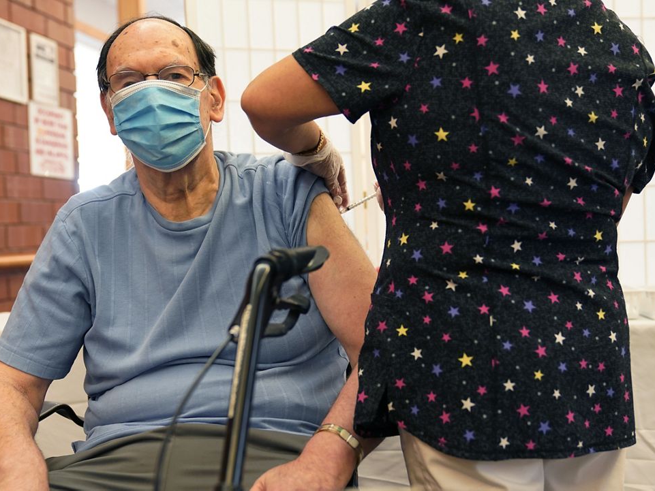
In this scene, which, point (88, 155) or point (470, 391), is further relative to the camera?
point (88, 155)

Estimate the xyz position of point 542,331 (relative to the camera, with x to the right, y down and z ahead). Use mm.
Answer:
(271, 108, 876)

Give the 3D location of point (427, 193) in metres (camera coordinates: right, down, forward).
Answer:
(0.13, -0.07, 0.91)

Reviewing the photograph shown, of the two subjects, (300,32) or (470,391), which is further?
(300,32)

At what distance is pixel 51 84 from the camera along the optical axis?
365 cm

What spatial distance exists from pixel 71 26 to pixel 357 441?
347cm

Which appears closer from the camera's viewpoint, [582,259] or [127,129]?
[582,259]

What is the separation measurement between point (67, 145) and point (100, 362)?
8.88ft

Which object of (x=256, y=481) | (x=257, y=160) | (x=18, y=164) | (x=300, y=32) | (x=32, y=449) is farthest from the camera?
(x=18, y=164)

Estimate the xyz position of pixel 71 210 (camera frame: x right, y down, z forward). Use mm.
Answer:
(-511, -71, 1418)

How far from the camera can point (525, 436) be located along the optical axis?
2.85 feet

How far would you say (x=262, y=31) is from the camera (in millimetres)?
2451

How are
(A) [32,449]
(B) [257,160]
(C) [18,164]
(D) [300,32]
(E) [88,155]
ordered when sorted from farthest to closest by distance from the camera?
(E) [88,155]
(C) [18,164]
(D) [300,32]
(B) [257,160]
(A) [32,449]

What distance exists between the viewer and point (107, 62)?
1.41 metres

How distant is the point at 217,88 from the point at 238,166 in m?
0.17

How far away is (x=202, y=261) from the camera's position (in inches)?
53.0

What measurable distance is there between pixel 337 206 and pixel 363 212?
100cm

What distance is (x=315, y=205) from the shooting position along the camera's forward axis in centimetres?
136

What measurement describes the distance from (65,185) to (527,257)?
11.1ft

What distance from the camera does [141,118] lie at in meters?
1.32

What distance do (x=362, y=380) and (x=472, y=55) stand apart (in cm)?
46

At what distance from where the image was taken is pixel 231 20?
96.1 inches

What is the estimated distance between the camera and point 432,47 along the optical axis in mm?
885
